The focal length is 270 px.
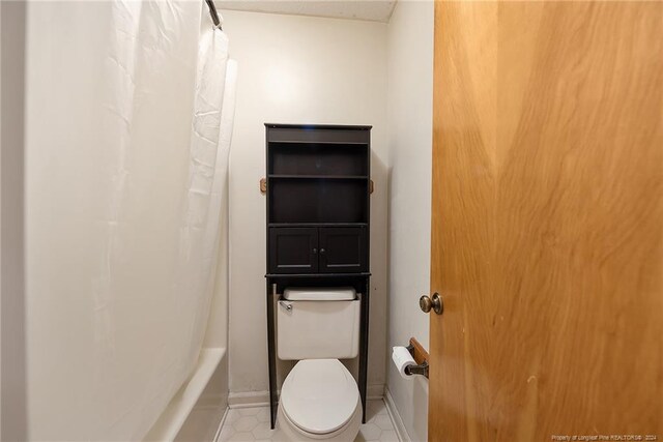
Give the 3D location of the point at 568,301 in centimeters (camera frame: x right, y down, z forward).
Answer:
(32, 11, 37)

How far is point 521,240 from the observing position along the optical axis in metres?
0.44

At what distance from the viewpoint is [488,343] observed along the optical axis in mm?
516

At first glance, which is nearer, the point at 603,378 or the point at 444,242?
the point at 603,378

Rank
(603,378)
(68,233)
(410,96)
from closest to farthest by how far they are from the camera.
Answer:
(603,378)
(68,233)
(410,96)

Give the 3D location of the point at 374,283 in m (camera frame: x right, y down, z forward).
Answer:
(0.27, 0.38, 1.69)

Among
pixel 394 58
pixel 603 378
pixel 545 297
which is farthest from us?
pixel 394 58

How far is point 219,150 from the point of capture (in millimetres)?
1310

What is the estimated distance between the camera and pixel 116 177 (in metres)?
0.59

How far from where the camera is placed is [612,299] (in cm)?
32

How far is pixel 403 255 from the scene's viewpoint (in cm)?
137

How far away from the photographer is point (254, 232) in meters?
1.65

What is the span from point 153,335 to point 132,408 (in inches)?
6.9

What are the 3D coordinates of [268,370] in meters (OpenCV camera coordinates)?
(-0.36, 0.86, 1.57)

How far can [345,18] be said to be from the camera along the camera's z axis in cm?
163

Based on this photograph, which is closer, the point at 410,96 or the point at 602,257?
the point at 602,257

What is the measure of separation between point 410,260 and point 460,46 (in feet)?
2.83

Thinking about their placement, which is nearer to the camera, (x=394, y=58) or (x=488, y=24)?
(x=488, y=24)

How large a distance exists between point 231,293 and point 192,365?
512mm

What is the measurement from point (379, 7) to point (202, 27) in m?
1.00

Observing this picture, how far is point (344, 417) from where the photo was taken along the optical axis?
1072mm

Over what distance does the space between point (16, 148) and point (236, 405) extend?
1.70m

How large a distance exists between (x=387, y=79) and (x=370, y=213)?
2.71ft
